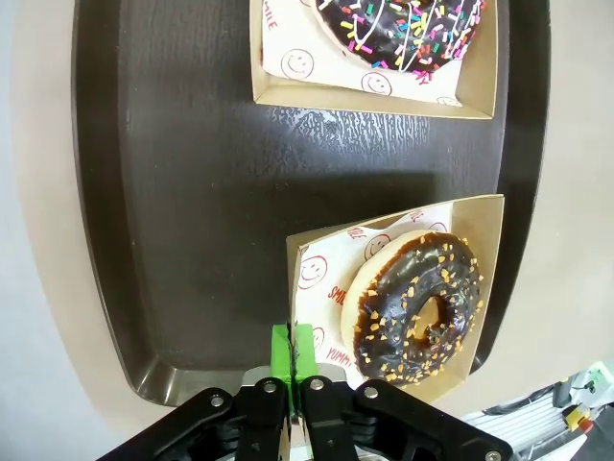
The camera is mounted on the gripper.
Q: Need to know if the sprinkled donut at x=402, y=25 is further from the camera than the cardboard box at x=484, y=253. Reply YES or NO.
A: NO
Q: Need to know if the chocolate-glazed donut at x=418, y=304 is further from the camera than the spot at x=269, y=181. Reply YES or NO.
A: NO
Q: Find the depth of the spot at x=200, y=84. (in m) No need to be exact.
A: Roughly 0.18 m from the viewpoint.
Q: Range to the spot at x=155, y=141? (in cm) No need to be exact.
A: Approximately 18 cm.
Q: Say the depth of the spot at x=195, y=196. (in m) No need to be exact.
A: Estimated at 0.20 m.
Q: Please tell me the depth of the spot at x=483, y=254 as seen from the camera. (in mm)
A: I'd say 186 mm.
